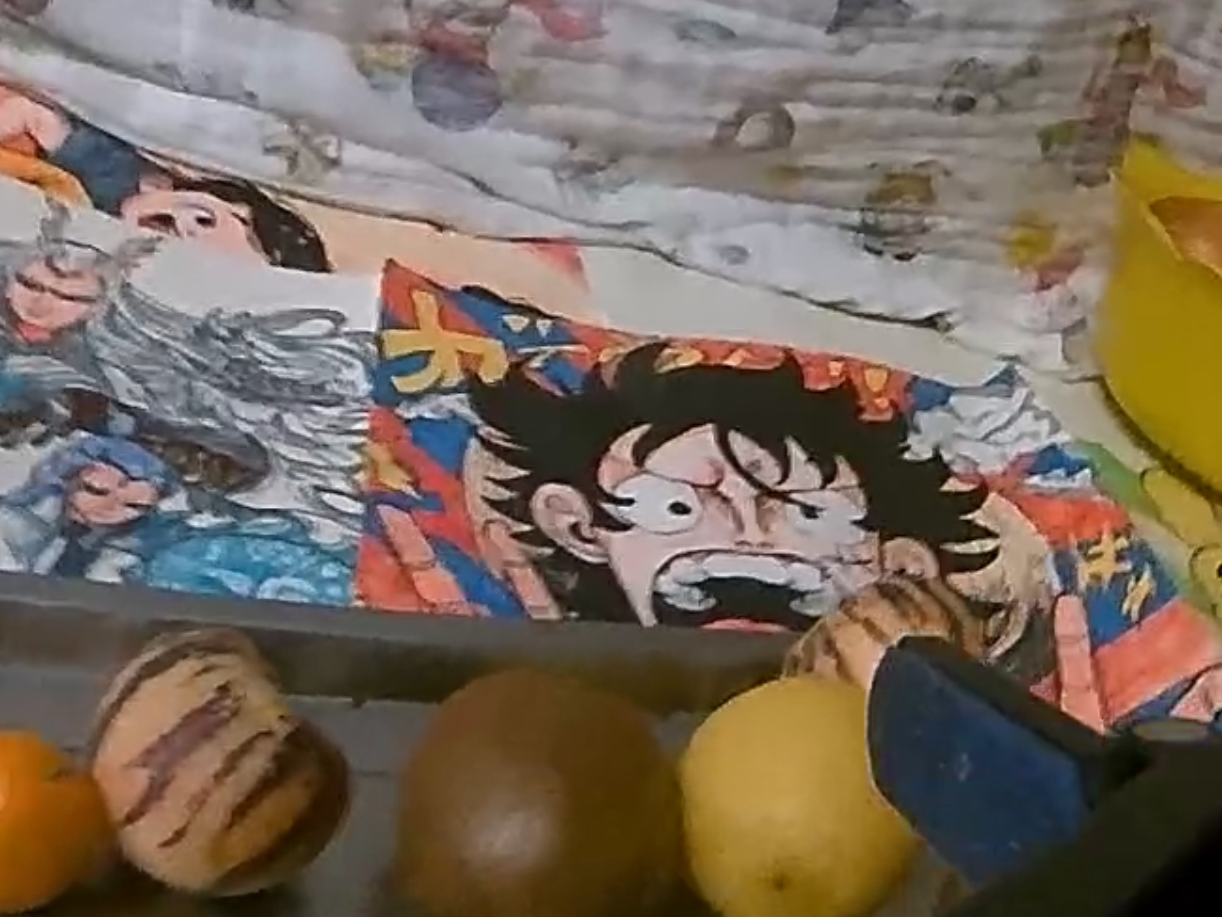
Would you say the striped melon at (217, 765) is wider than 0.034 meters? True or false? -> true
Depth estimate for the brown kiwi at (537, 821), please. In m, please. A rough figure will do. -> 0.24 meters
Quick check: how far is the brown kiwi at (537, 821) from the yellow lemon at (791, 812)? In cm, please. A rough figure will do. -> 5 centimeters
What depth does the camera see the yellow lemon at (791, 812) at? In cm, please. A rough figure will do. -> 26 centimeters
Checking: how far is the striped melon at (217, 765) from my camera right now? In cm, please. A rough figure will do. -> 24 centimeters
